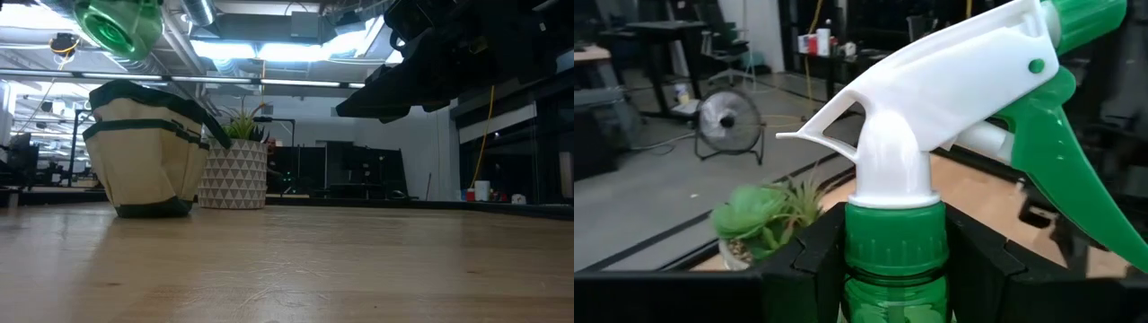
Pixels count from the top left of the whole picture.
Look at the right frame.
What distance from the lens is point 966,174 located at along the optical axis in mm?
745

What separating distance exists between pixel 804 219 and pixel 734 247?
87 millimetres

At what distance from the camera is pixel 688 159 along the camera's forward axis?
7.768 ft

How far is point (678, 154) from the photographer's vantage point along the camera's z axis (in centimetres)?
241.9

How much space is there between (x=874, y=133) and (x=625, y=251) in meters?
1.93

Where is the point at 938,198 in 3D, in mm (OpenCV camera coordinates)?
(21, 10, 83)

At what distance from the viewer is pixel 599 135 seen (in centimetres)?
210.4

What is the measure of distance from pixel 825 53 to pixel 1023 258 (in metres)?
2.58

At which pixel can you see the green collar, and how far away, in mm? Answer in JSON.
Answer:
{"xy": [893, 255], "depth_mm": 77}

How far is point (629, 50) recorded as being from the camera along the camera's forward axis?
2.98 m

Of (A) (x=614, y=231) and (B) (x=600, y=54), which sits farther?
(B) (x=600, y=54)

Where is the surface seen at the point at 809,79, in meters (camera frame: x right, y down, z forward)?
(-0.828, -1.303, 4.433)

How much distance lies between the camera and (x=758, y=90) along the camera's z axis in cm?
405.0

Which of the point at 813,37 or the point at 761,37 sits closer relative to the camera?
the point at 813,37

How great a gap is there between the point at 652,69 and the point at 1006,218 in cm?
347.0

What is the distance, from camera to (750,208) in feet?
1.11

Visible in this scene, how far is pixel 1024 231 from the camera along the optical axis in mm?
564

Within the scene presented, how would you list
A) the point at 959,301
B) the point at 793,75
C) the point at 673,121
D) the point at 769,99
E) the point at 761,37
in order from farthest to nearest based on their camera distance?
the point at 793,75 → the point at 761,37 → the point at 769,99 → the point at 673,121 → the point at 959,301
